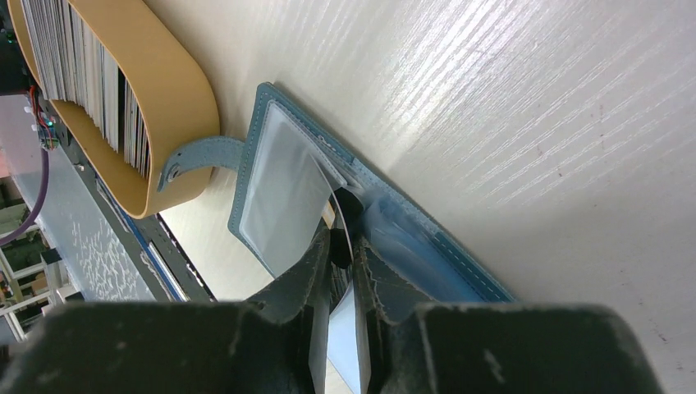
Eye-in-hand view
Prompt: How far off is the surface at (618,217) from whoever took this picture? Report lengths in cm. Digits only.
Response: 9.4

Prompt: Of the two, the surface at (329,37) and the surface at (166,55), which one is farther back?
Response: surface at (166,55)

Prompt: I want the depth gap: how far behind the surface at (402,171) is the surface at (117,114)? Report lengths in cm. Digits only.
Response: 7.7

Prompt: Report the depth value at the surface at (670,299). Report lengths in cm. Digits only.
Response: 9.2

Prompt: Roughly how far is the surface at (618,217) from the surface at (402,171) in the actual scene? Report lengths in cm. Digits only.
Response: 6.6

